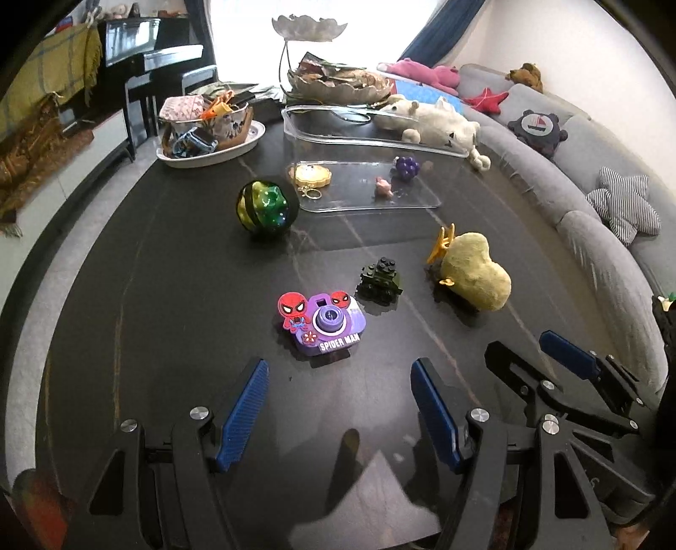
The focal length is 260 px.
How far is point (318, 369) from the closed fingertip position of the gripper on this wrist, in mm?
63

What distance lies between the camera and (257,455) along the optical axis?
0.473 ft

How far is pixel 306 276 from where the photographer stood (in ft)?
0.779

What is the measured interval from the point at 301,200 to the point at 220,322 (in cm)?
16.5

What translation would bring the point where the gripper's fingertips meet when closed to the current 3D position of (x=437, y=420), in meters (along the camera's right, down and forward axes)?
(0.035, 0.009, -0.051)

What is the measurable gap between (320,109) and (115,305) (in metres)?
0.357

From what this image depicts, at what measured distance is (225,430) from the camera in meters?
0.068

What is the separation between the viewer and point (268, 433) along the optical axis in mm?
155

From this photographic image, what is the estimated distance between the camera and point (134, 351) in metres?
0.166

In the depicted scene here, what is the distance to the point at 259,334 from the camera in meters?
0.198

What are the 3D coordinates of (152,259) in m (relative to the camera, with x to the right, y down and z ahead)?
(-0.198, -0.037, 0.224)

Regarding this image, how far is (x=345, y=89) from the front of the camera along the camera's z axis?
17.92 inches

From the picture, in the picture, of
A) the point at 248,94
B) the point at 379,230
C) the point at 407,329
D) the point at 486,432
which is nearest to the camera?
the point at 486,432

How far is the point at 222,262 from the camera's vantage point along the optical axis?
23.5 cm

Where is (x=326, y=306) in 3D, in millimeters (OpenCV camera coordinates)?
(-9, 8, 190)

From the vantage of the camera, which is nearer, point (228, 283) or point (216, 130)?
point (228, 283)

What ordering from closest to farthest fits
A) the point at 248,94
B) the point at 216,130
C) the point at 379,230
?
the point at 379,230
the point at 216,130
the point at 248,94

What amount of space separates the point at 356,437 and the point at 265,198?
207mm

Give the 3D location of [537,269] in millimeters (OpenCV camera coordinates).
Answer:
(302, -38, 313)

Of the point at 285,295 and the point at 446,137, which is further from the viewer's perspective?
the point at 446,137

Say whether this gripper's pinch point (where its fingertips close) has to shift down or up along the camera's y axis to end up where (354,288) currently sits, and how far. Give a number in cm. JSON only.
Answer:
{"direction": "up", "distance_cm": 4.0}

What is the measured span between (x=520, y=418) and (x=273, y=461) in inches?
8.38

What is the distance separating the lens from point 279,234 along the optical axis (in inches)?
9.76

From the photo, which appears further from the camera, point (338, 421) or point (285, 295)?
point (285, 295)

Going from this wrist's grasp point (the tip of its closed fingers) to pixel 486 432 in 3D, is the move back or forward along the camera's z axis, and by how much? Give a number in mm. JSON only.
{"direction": "back", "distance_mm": 68}

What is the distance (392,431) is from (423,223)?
10.01 inches

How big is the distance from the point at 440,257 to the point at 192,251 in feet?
0.887
